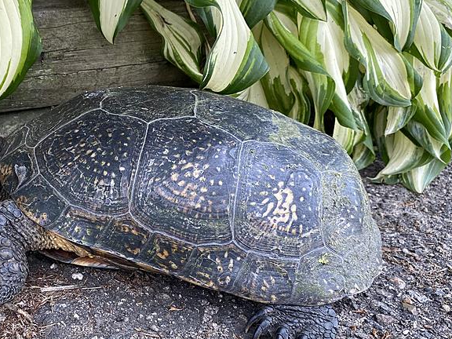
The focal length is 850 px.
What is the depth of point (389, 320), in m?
0.483
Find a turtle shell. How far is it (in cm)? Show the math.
Location: (198, 193)
Edge pixels: (0, 143), (380, 240)
Size in the image = √((380 − 0)² + (240 − 143)²) = 392 px
Physical size ≈ 21.5 cm
Distance = focal length × physical size ÷ size in the image = 850 × 21.5 ÷ 392 = 46.6 cm
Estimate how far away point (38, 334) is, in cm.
45.5
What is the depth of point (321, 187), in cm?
46.3
